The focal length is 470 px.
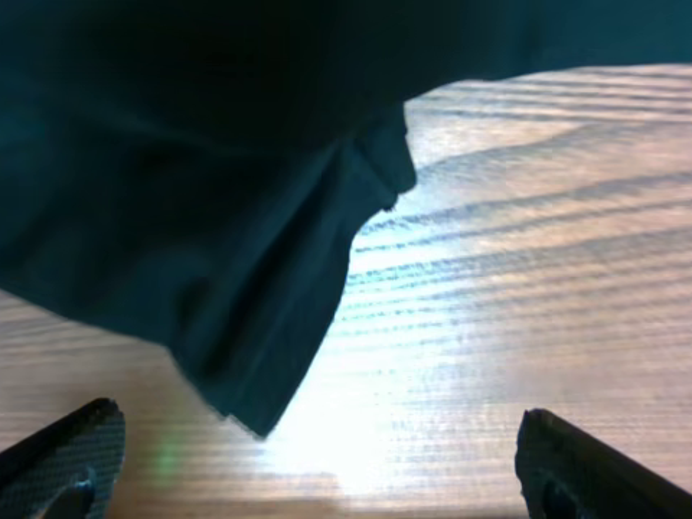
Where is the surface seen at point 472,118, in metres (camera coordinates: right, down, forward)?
(0.039, -0.043, 0.146)

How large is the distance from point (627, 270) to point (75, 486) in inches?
7.28

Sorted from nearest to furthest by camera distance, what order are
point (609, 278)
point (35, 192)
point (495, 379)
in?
1. point (35, 192)
2. point (609, 278)
3. point (495, 379)

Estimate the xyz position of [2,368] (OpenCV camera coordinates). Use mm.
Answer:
(-137, 43, 178)

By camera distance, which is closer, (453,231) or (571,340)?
(453,231)

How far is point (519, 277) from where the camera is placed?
176mm

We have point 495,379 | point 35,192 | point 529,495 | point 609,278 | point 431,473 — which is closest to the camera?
point 529,495

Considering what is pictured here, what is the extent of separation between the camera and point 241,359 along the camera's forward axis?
0.486 feet

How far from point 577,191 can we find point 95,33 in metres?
0.155

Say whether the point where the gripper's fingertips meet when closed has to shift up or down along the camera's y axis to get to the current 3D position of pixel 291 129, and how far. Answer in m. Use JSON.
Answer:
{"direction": "up", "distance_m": 0.073}

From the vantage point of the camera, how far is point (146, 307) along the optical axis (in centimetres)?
15.8

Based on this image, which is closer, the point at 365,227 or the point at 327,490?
the point at 365,227

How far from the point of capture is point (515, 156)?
0.503ft

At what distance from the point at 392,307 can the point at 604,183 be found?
0.084 m

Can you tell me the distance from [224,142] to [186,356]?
0.072 meters

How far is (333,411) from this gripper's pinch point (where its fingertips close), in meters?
0.112

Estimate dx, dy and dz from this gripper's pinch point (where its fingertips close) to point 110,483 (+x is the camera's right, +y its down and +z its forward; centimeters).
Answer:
(-4.1, 1.0, -0.6)

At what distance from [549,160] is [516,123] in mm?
18

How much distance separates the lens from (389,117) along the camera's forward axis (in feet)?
0.462

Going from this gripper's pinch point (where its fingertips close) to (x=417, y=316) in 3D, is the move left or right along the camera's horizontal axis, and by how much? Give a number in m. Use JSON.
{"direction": "right", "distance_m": 0.033}

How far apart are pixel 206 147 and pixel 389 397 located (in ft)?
0.412

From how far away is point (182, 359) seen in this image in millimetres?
155

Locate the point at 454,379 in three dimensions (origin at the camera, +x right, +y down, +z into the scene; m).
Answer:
(0.045, 0.051, 0.198)

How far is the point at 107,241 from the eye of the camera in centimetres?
15.0

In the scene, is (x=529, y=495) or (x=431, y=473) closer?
(x=529, y=495)

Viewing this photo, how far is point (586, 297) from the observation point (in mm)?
183

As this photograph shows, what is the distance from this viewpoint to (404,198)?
0.157 meters
